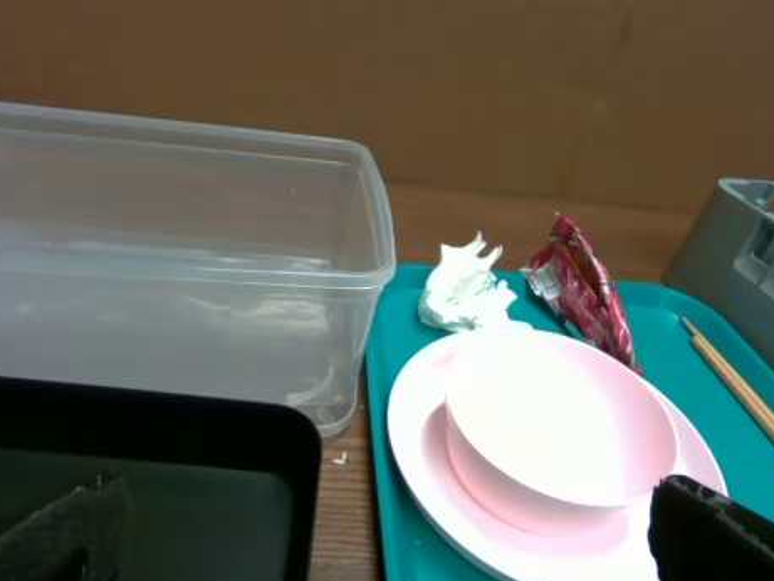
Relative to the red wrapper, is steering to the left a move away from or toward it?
away from
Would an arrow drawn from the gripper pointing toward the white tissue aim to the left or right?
right
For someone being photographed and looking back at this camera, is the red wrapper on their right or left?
left
